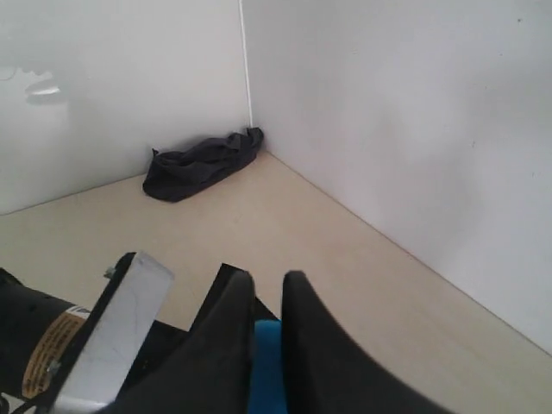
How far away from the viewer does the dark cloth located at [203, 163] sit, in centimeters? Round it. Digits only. 77
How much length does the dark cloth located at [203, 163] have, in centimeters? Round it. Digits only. 23
